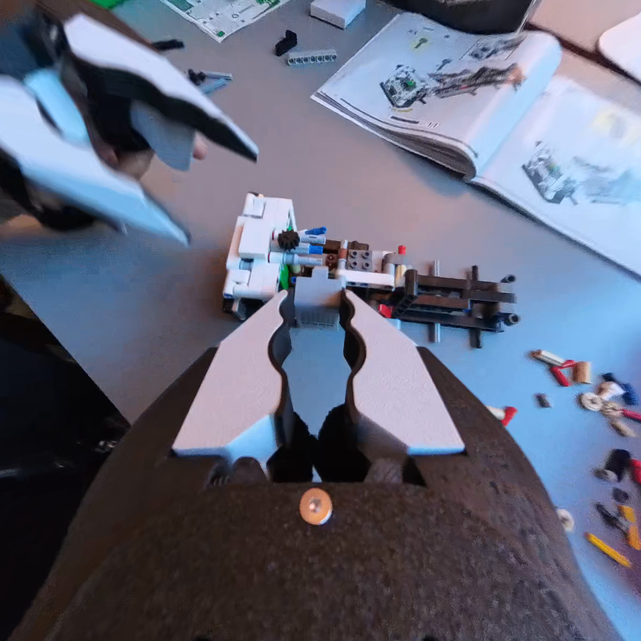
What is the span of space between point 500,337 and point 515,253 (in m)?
0.08

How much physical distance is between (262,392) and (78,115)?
0.20 metres

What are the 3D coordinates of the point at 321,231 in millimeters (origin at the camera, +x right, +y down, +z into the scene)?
(1, -65, 196)

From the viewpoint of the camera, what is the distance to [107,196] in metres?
0.12

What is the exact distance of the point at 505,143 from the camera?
10.26 inches

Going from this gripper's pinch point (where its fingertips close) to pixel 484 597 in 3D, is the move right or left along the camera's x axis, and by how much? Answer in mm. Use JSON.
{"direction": "right", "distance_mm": 25}

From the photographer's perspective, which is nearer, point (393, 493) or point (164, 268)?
point (393, 493)

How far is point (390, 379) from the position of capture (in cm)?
8.1

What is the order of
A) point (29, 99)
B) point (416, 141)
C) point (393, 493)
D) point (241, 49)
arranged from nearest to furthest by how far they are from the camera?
point (393, 493), point (29, 99), point (416, 141), point (241, 49)

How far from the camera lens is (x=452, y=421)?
6.9 centimetres

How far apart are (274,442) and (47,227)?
30.7cm

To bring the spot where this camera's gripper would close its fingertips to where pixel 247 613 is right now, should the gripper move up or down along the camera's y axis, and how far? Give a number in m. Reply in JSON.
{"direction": "down", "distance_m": 0.057}

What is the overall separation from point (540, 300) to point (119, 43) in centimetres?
32.2

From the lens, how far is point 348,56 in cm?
30.6

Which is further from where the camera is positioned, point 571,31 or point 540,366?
point 571,31

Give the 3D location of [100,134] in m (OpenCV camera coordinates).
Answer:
(-0.137, -0.116, 0.168)

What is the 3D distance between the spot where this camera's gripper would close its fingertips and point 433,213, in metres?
0.16

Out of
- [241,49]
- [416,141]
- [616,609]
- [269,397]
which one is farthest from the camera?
[241,49]

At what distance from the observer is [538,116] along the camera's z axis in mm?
271

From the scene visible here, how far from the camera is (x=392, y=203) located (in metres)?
0.25

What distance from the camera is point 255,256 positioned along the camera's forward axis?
0.16 metres

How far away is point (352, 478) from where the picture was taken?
0.605 feet

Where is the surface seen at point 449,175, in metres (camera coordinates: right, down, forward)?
(0.125, -0.139, 0.259)

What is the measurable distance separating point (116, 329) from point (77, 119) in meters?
0.14

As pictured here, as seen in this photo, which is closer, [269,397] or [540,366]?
[269,397]

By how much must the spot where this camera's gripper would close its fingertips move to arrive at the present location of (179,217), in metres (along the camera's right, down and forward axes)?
(-0.128, -0.079, 0.094)

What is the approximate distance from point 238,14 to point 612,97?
17.08 inches
